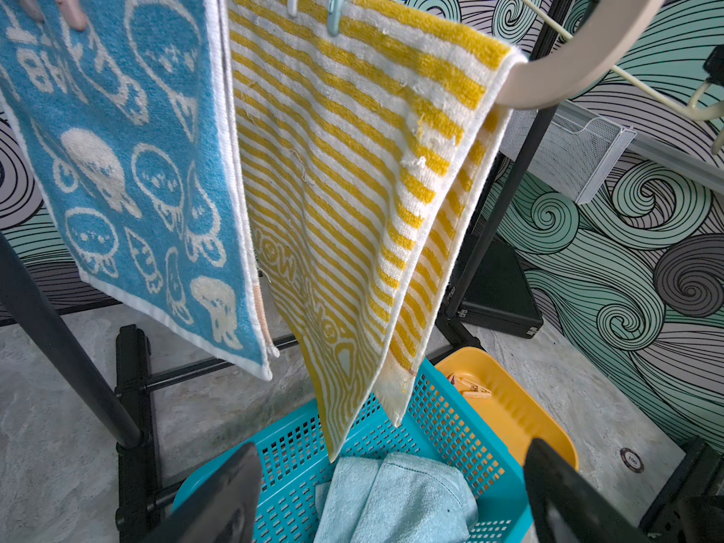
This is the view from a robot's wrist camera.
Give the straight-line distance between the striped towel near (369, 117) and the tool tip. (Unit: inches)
About 6.6 in.
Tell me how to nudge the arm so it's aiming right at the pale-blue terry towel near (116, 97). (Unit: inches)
6.5 in left / 3.8 in up.
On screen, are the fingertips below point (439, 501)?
No.
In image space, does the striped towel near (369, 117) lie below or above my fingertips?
Above.
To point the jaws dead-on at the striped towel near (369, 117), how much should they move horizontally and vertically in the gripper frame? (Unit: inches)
0.6 in left / 3.4 in up.
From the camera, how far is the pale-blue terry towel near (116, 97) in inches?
About 7.2 in.
